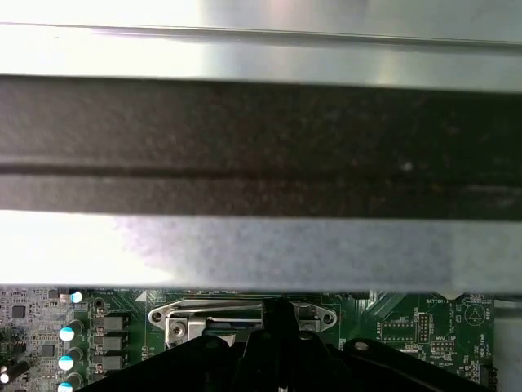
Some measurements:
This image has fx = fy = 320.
**Question:** What's the z-distance of pixel <120, 340> from the camera?
A. 349 mm B. 168 mm C. 81 mm D. 39 mm
**Answer:** B. 168 mm

**Question:** In three-dimensional space, how far apart are pixel <194, 311> and pixel <134, 357>?
A. 87 mm B. 176 mm C. 43 mm D. 355 mm
**Answer:** C. 43 mm

**Question:** What's the camera depth reading for pixel <76, 62>?
A. 98 mm B. 194 mm
**Answer:** B. 194 mm

**Question:** What is the distance between the camera and pixel <104, 61>?
A. 195 mm B. 110 mm C. 62 mm D. 35 mm
**Answer:** A. 195 mm

**Question:** Pixel <128, 35> — depth?
A. 345 mm B. 196 mm
**Answer:** B. 196 mm

**Question:** Could you estimate how far pixel <134, 357> is from the camera?
A. 83 mm B. 175 mm
**Answer:** B. 175 mm

**Question:** Where along the depth axis is pixel <194, 311>, counting from the camera?
A. 171 mm B. 85 mm
**Answer:** A. 171 mm

**Question:** How far does pixel <159, 305> lie from the point of view of this shot?
A. 176 mm B. 366 mm C. 40 mm D. 84 mm
**Answer:** A. 176 mm

